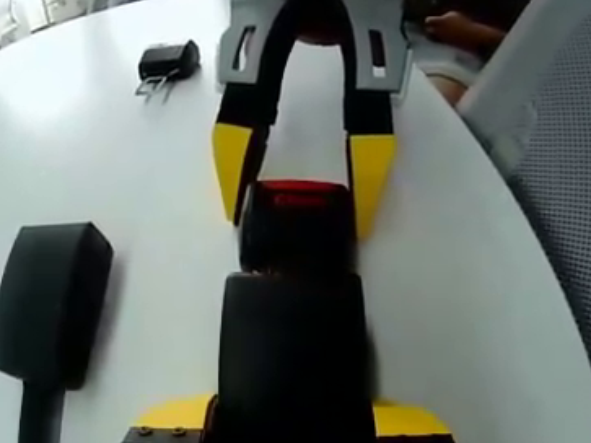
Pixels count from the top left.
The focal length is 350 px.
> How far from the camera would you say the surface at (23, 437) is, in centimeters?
9.2 cm.
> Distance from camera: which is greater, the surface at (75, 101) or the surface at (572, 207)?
The surface at (75, 101).
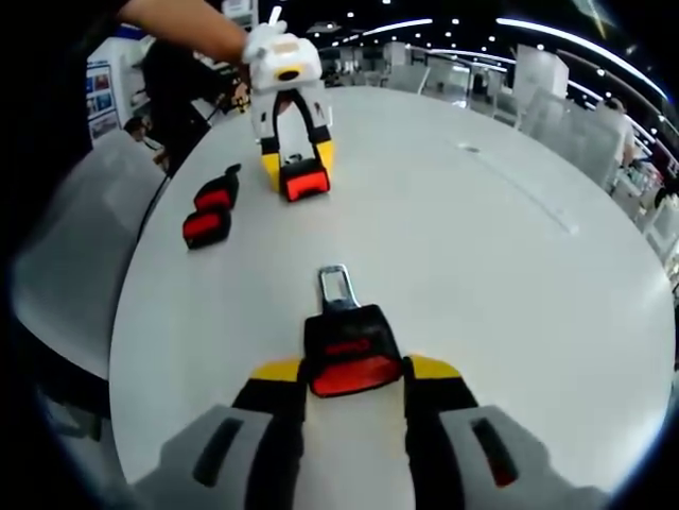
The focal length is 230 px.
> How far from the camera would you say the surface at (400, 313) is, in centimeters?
15.0 cm.
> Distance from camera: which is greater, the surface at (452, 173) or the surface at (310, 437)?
The surface at (452, 173).
